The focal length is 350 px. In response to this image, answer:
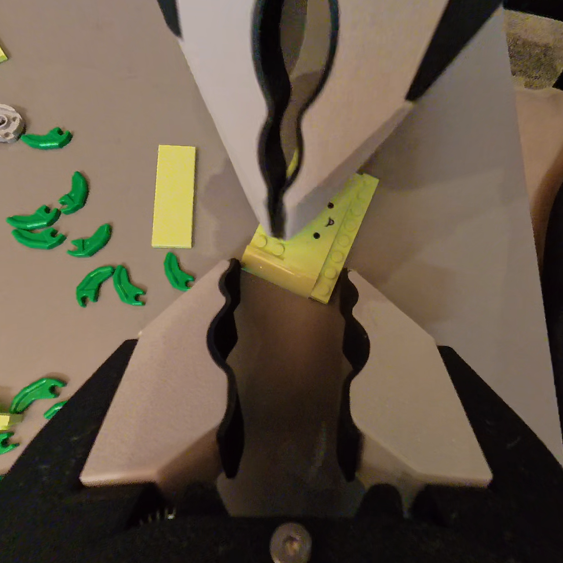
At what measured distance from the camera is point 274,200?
0.380ft

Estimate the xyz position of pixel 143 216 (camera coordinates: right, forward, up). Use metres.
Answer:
(-0.059, 0.159, 0.027)

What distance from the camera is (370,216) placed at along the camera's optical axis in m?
0.167

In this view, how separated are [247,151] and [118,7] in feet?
0.481

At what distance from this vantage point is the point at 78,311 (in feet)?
0.475

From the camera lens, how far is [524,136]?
22.3 cm

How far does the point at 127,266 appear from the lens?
0.497 ft

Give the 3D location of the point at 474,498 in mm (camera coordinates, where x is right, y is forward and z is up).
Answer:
(33, 56, -37)

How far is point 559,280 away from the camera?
0.553 ft

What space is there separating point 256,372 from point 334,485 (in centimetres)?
5.3

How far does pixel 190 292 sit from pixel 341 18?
8.2 cm

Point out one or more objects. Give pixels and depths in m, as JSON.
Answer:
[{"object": "loose lime tile", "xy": [173, 196], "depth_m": 0.161}, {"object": "lime-yellow lego assembly", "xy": [305, 264], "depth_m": 0.148}, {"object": "grey table", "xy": [81, 20], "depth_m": 0.185}]

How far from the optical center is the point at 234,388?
0.259 ft

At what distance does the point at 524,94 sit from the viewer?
0.809 feet
